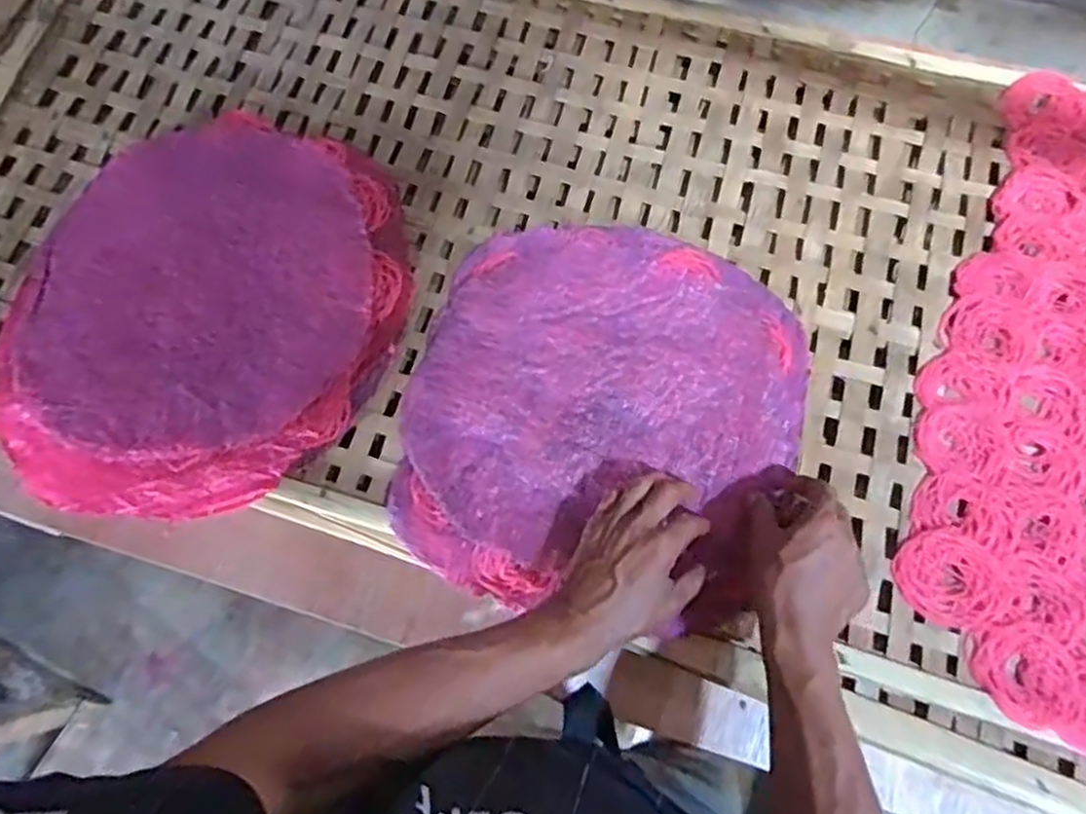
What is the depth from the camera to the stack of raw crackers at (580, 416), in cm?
63.4
